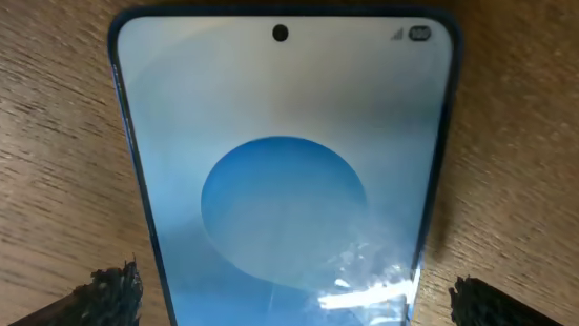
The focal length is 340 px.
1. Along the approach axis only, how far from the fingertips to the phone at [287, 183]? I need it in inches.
0.3 inches
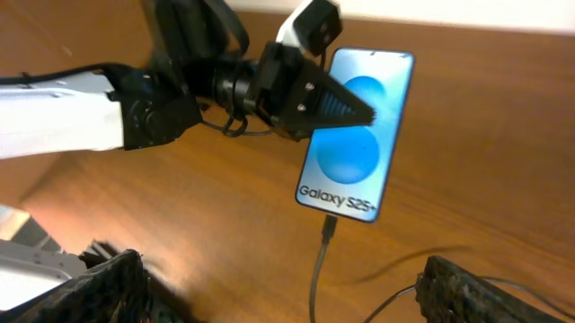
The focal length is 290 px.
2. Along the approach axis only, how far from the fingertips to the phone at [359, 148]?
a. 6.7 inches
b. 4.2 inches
a
